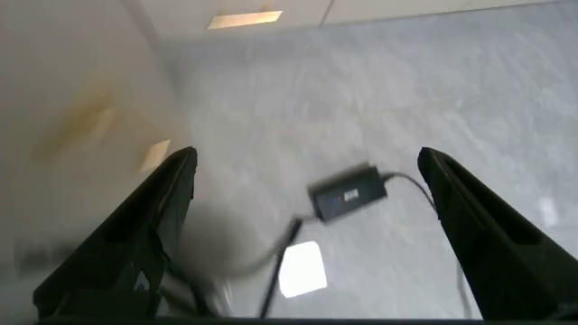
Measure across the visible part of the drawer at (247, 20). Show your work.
Physical span ≈ 39.6 cm
Edge pixels: (150, 20), (321, 20)
Span in pixels = 321 - 150 = 171 px
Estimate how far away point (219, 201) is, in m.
0.791
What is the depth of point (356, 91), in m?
0.876
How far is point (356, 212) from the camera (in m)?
0.838
